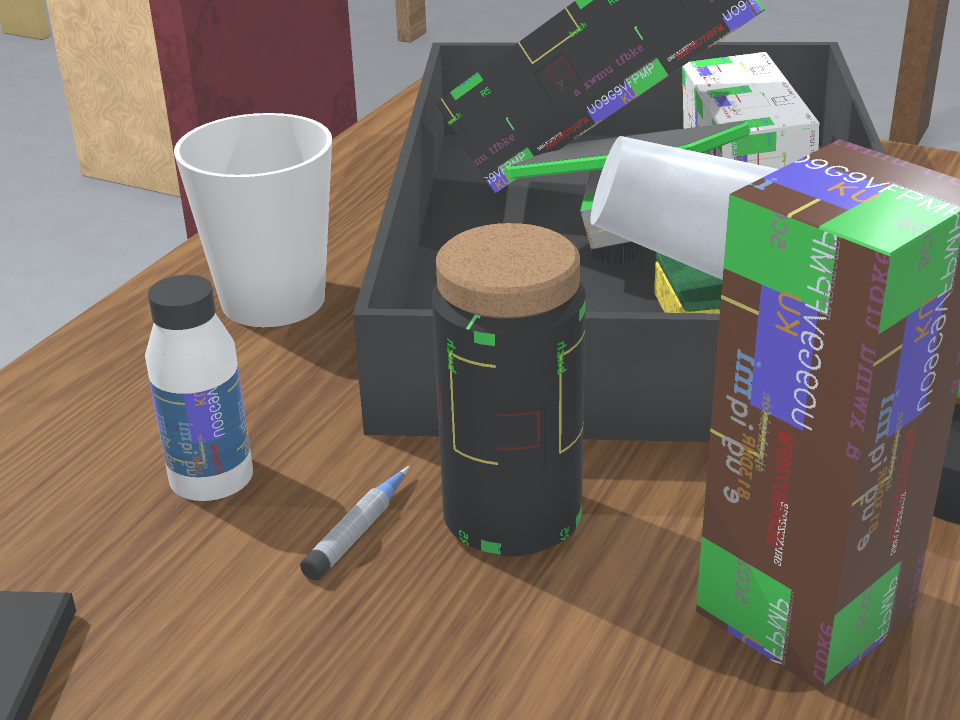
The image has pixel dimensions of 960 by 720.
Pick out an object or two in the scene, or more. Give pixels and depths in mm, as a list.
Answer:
- box (830, 405): 497 mm
- bottle (196, 391): 647 mm

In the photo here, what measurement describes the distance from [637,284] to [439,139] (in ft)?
0.804

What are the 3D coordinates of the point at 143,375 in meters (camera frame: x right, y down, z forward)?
(-0.194, 0.009, 0.781)

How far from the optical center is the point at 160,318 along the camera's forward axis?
0.635 meters

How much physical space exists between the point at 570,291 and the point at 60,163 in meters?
2.654

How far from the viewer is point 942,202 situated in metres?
0.482

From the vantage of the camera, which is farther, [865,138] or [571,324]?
[865,138]

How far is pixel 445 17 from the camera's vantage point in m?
3.775

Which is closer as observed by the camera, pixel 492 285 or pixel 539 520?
pixel 492 285

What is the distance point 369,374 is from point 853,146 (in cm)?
28.6

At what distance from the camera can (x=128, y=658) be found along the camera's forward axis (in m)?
0.591

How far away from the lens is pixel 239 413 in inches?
26.46

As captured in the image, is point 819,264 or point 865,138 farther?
point 865,138

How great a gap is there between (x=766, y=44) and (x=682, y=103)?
75 millimetres

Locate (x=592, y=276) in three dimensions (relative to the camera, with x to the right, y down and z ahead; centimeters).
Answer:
(7.1, -5.3, 85.9)

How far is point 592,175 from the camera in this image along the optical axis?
865 millimetres

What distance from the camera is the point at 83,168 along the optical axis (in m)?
2.935

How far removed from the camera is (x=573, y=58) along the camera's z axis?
0.867m
